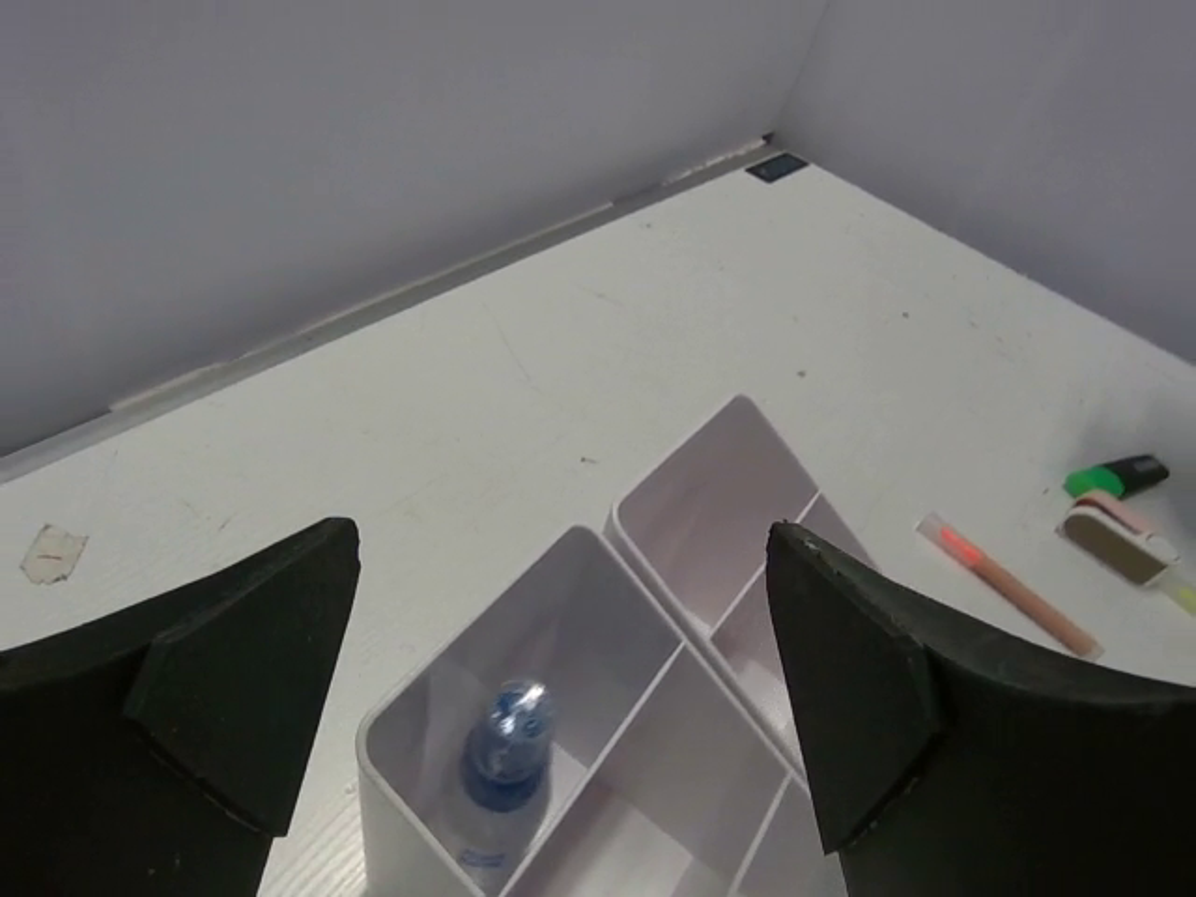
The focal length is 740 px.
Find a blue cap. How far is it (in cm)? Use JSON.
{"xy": [509, 748], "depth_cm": 17.9}
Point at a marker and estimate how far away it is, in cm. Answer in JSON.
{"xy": [1049, 617], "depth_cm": 42.2}
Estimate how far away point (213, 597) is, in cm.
10.0
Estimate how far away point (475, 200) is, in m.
0.544
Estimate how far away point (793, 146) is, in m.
0.916
